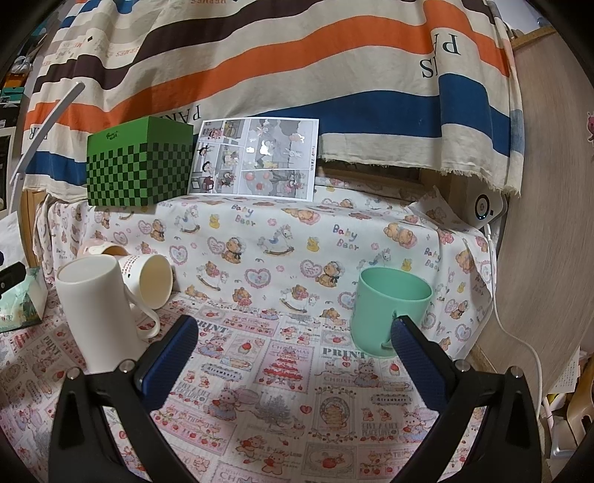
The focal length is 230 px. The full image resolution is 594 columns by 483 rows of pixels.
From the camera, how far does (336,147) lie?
0.332m

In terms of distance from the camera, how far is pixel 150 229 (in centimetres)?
30.1

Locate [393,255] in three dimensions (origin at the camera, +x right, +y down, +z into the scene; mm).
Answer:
(127, 6, 277)

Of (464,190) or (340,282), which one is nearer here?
(340,282)

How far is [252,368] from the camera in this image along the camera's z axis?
21.2cm

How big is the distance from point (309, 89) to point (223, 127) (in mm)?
173

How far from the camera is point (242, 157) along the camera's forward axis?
36.5 centimetres

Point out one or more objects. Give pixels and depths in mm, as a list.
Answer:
- comic card [256,155]: 365 mm
- mint green cup [388,312]: 210 mm

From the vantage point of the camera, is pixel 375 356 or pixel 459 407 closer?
pixel 459 407

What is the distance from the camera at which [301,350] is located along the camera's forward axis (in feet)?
0.812

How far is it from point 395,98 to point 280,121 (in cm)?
21.0

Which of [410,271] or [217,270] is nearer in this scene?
[410,271]

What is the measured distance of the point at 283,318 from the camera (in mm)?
307

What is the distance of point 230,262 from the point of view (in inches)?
12.00

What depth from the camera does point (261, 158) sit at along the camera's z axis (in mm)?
365

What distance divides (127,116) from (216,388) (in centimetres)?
48.7

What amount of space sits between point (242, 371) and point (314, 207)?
22.5 cm

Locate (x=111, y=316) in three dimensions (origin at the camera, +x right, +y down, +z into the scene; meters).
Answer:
(-0.161, 0.058, 0.146)
